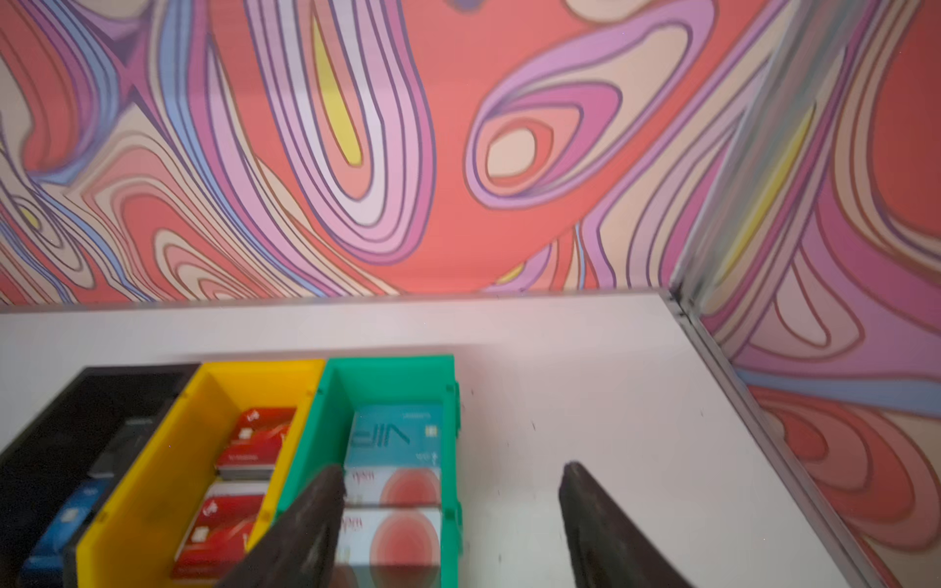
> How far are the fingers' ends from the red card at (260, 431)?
about 0.30 metres
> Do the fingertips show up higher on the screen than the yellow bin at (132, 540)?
yes
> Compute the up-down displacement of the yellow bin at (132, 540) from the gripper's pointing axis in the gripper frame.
down 0.16 metres
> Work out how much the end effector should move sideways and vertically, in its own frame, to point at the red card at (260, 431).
left 0.19 metres; down 0.17 metres
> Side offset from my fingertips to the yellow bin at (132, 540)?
left 0.22 metres
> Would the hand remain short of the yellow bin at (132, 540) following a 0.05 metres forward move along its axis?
yes
